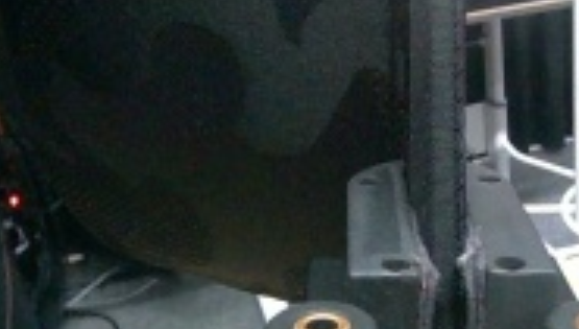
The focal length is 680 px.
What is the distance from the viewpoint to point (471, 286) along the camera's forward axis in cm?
8.0

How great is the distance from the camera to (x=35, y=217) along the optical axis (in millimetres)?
1745

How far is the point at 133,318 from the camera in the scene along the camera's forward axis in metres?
1.762

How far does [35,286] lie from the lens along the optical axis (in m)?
1.596

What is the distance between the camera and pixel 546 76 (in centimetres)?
217.5

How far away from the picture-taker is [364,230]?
9.0cm
